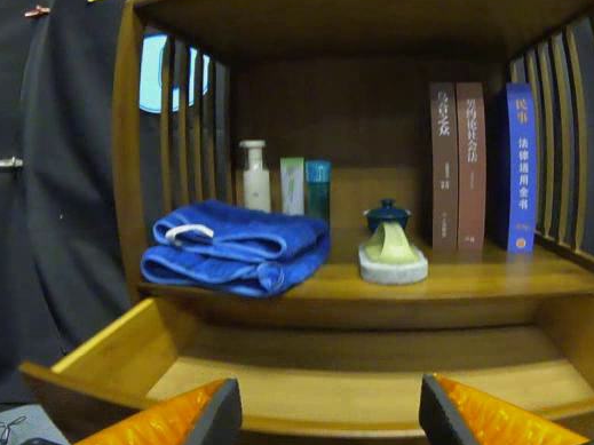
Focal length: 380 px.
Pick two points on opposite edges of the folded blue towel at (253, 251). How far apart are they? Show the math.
Real size ~ 20.2 cm
Opposite edges: (152, 237), (325, 261)
Size in pixels = sqrt((325 - 152)**2 + (261 - 237)**2) = 175 px
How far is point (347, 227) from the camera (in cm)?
68.1
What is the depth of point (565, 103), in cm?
41.4
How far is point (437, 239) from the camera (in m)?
0.512
